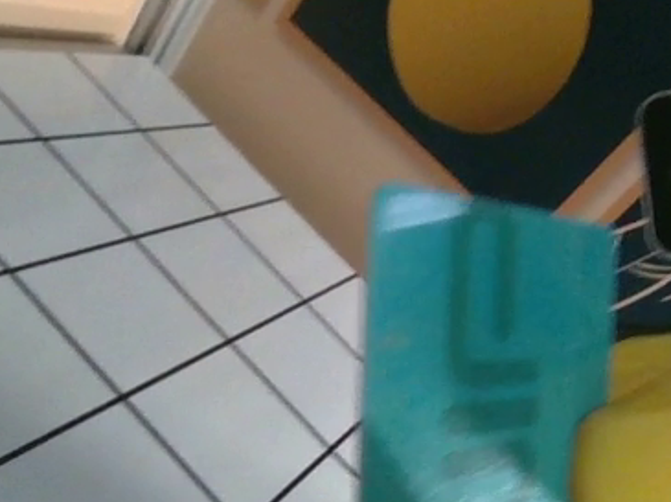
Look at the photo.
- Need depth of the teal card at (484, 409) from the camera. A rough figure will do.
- 93 mm.
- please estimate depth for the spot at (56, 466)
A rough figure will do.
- 359 mm.
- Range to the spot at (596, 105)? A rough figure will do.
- 599 mm.
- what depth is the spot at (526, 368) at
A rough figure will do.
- 99 mm.
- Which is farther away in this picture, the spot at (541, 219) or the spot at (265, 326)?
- The spot at (265, 326).
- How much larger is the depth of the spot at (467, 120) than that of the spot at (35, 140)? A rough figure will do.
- 116 mm.
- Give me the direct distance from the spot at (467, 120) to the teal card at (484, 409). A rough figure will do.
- 582 mm.
